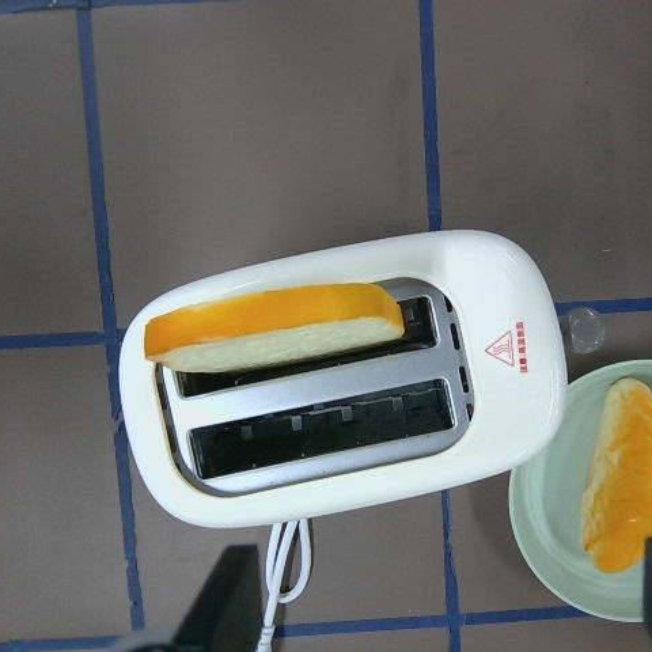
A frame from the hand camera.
Flicking between left and right images of a stereo camera here, which would appear to jump more: the red triangle @ x=505, y=347 or the small round greyish knob @ x=584, y=328?
The red triangle.
Suppose someone stood far beyond both objects, looking straight back toward the camera. Which would be farther from them, the small round greyish knob @ x=584, y=328 or the red triangle @ x=505, y=347?
The red triangle.
Would lifting the small round greyish knob @ x=584, y=328 straight up in the picture leave it on the left side of the image?
No.
